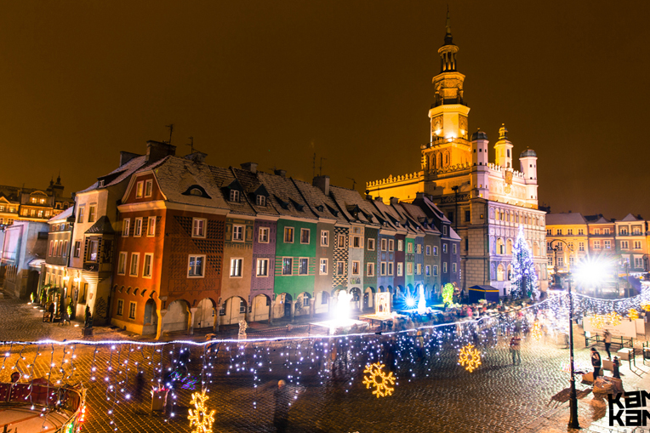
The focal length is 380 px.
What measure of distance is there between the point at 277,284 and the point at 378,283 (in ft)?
45.0

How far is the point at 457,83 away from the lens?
7845 centimetres

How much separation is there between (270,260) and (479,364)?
17488 millimetres

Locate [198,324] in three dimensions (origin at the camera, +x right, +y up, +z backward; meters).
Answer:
(-9.18, -7.85, -27.96)

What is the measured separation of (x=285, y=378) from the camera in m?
17.4

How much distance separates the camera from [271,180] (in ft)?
118

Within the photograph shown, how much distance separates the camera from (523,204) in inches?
2970

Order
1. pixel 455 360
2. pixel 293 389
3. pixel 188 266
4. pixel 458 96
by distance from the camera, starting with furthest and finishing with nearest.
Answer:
pixel 458 96 → pixel 188 266 → pixel 455 360 → pixel 293 389

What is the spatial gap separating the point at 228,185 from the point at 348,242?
14157mm

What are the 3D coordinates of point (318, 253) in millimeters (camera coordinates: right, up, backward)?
(-597, -3516, -36013)

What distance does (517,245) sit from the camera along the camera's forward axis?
62.1 meters

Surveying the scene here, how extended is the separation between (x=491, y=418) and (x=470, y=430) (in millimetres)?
1482

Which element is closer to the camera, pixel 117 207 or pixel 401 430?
pixel 401 430

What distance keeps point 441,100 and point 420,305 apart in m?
57.1

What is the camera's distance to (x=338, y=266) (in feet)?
123

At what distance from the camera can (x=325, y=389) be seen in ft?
53.1

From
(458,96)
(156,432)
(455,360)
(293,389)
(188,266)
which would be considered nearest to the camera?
(156,432)

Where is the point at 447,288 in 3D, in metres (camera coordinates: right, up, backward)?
(13.42, -7.89, -41.81)

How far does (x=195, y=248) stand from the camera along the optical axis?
26.8 m

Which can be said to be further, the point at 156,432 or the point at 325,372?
the point at 325,372

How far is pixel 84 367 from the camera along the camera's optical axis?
17.9 meters

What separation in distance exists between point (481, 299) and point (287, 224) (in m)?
26.3

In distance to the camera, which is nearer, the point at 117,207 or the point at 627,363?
the point at 627,363
